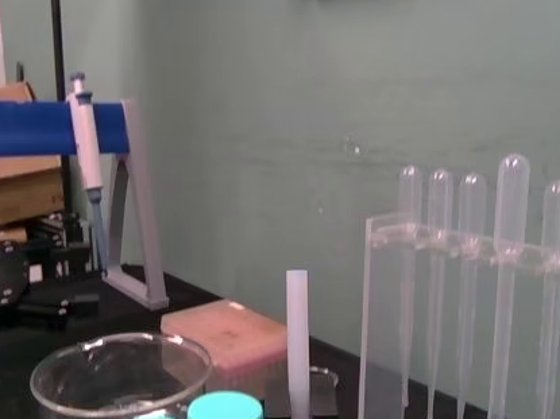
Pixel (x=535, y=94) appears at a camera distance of 650 millimetres.
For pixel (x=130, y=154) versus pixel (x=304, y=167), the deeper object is pixel (x=304, y=167).
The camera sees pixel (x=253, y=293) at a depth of 1136 millimetres.
